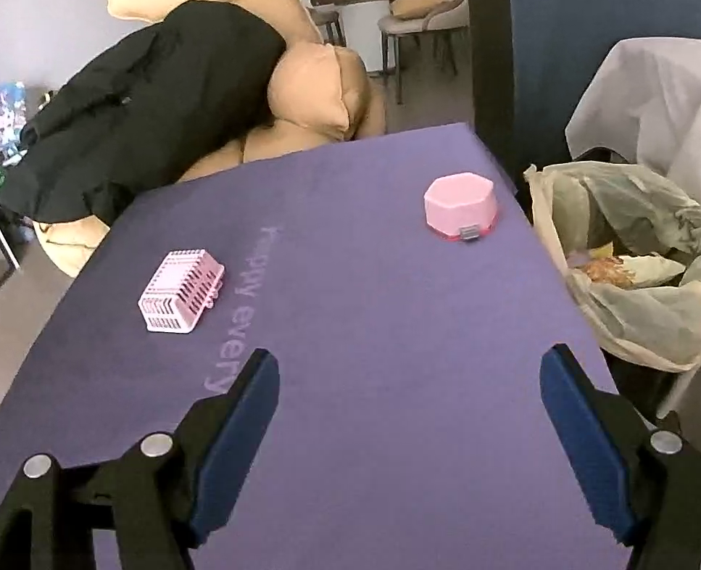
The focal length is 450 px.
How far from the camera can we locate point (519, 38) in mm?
527

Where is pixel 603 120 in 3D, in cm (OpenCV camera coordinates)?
(38.1, -24.8, 56.5)

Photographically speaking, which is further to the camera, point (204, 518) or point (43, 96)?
point (43, 96)

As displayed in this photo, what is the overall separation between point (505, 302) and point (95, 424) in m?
0.34

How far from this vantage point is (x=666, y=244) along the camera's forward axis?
41.0 cm

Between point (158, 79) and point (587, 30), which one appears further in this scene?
point (158, 79)

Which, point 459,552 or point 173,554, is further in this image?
point 459,552

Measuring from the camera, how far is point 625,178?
0.43 metres

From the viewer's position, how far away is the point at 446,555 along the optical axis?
0.19 metres

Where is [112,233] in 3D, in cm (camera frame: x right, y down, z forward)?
(-34.3, -6.5, 57.0)

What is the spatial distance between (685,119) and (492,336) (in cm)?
34.5

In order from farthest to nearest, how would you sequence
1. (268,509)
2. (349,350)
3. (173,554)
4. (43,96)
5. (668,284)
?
1. (43,96)
2. (668,284)
3. (349,350)
4. (268,509)
5. (173,554)

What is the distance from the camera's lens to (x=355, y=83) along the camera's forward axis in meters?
0.69

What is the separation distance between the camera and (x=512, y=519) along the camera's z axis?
0.635 ft

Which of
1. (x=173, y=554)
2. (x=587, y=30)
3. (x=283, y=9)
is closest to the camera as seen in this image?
(x=173, y=554)

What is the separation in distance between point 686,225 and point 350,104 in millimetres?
525

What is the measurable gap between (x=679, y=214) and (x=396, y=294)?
33.2cm

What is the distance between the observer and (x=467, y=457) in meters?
0.23

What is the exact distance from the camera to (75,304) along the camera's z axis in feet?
1.48

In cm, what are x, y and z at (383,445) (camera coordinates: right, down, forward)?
(1.7, 9.4, 24.8)

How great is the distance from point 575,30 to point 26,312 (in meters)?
1.86

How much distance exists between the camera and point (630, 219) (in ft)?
1.46

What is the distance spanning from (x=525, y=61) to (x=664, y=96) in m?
0.22
